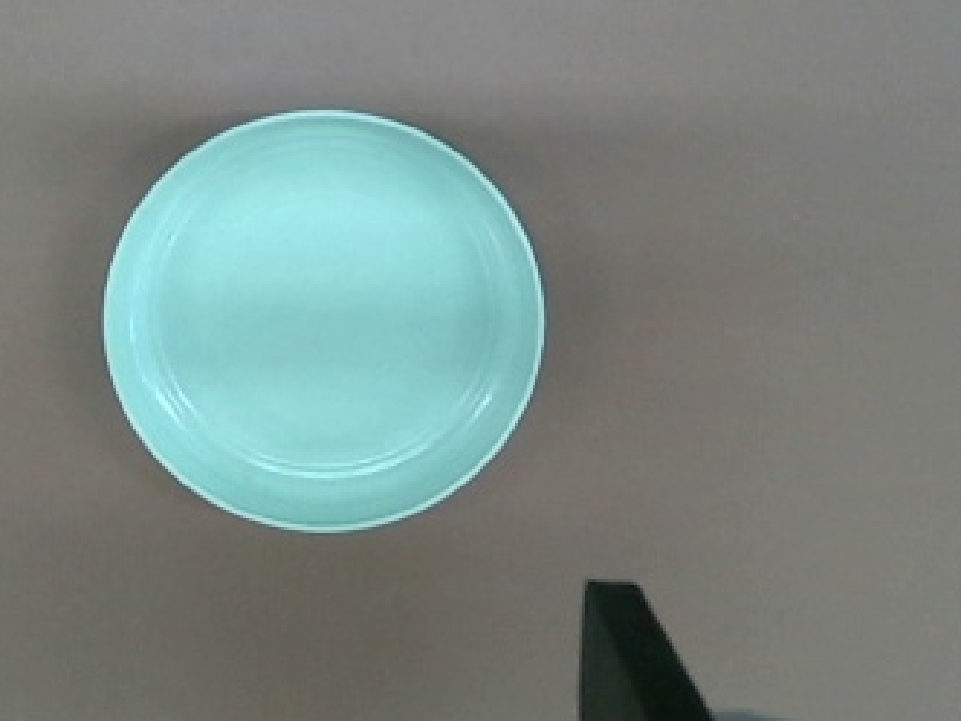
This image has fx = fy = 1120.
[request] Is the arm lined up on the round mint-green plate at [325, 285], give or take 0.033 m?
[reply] Yes.
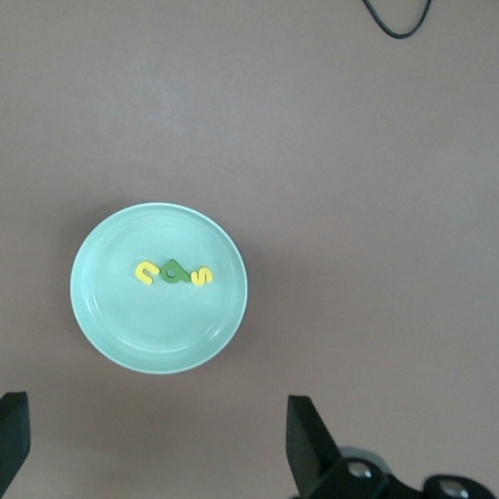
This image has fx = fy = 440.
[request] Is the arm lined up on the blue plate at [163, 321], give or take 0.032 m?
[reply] No.
